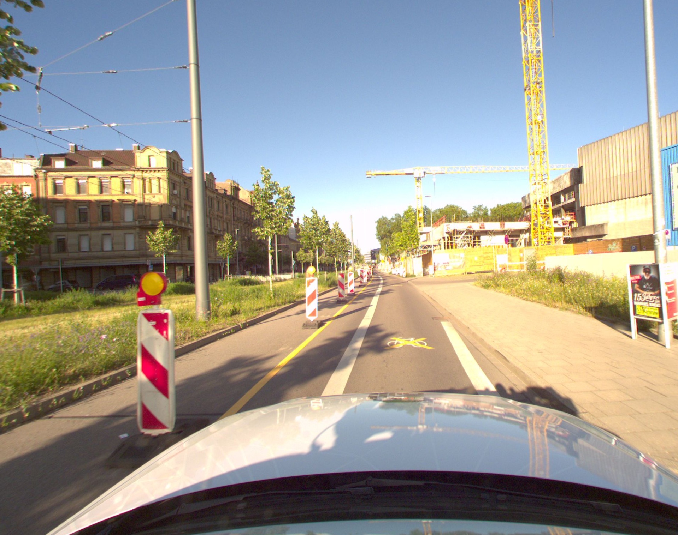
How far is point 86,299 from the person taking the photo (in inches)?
747

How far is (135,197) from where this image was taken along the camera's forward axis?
172ft

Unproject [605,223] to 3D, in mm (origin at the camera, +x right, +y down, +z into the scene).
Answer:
(36716, -5948, 42003)

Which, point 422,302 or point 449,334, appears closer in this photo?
point 449,334

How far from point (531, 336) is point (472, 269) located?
30210mm

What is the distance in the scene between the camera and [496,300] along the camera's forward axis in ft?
38.7

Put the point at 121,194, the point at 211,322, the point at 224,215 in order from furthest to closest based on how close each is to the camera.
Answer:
1. the point at 224,215
2. the point at 121,194
3. the point at 211,322

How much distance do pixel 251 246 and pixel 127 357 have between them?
68.0 metres

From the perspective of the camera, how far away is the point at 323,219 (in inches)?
1037

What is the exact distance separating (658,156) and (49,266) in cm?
6245

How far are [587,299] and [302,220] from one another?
2110 centimetres

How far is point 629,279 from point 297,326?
745 cm

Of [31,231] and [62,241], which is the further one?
[62,241]

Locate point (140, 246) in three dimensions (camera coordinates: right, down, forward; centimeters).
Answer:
(-2665, -287, 5222)

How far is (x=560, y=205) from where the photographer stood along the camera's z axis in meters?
55.6

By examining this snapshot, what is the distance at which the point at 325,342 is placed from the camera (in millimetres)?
7344

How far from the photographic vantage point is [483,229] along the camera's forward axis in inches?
2001

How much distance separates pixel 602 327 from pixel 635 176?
47405 mm

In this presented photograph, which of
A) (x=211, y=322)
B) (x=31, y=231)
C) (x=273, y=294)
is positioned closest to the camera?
(x=211, y=322)

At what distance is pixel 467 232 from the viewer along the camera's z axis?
5106 centimetres

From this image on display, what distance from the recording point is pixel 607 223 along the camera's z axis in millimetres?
41688

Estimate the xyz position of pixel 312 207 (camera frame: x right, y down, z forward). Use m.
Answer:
(-1.73, -4.39, 25.95)

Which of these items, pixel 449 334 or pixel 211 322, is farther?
pixel 211 322
